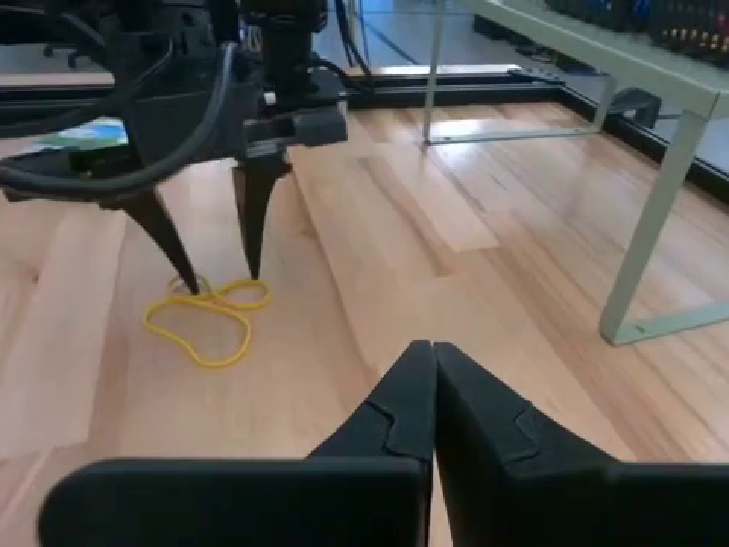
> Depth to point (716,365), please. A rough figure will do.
Roughly 11 in.
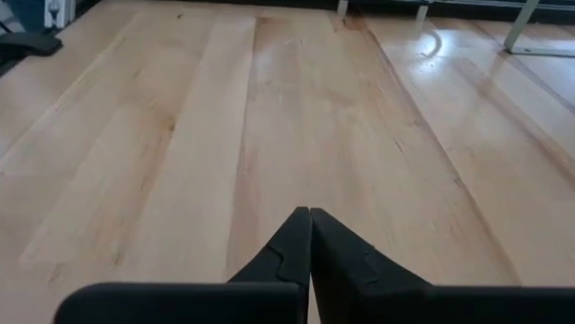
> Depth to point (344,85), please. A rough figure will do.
Roughly 11 in.
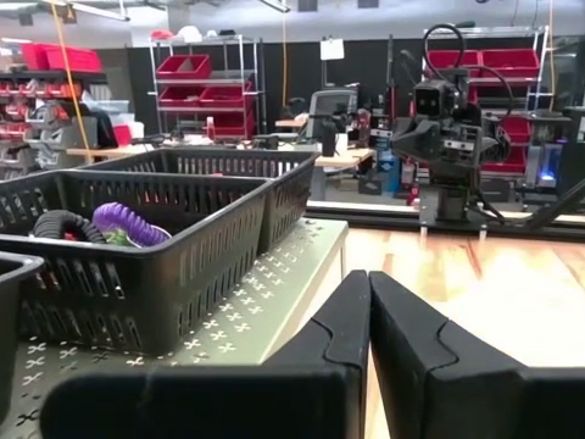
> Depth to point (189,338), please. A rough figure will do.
Roughly 7 in.
